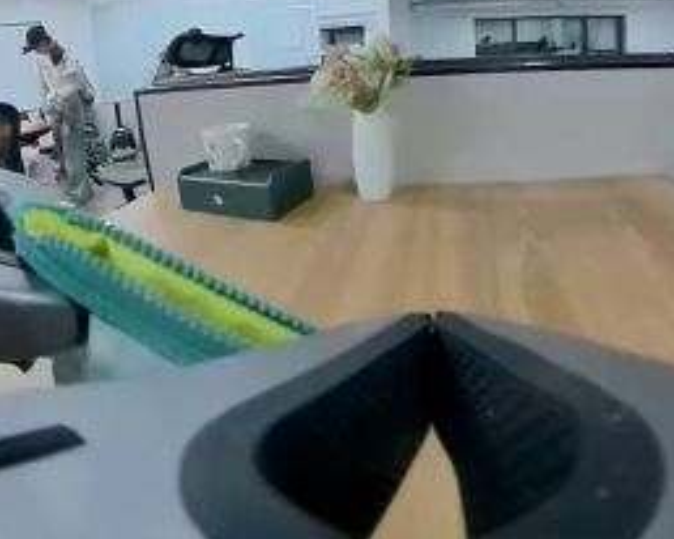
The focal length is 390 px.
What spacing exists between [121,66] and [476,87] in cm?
625.9

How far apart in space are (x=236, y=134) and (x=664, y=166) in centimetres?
91.8

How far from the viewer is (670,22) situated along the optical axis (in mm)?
3980

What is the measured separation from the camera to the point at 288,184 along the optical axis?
2.480 feet

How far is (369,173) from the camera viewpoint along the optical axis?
75.1 cm

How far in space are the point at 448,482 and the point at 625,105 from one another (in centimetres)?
75.5

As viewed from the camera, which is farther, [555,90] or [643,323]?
[555,90]

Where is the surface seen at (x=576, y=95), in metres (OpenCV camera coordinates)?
(0.470, -0.319, 0.627)

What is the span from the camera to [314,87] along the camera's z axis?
0.61m

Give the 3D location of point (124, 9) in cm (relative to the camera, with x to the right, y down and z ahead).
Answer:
(-334.8, -342.3, 477.7)

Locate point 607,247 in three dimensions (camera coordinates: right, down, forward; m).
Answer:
(0.368, -0.007, 0.476)

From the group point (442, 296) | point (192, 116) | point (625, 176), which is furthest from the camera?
point (192, 116)

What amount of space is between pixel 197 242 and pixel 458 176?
0.52 metres

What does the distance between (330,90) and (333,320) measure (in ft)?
1.25

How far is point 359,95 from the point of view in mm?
640

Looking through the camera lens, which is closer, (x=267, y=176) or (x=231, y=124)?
(x=267, y=176)

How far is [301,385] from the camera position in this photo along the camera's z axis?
0.08 metres

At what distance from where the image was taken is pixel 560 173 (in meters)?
0.72

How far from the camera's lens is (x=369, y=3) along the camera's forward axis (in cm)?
411.7

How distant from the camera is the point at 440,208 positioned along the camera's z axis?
69.7 cm

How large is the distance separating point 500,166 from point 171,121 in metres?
0.78

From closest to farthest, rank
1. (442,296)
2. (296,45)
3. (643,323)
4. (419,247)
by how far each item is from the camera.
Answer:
(643,323), (442,296), (419,247), (296,45)
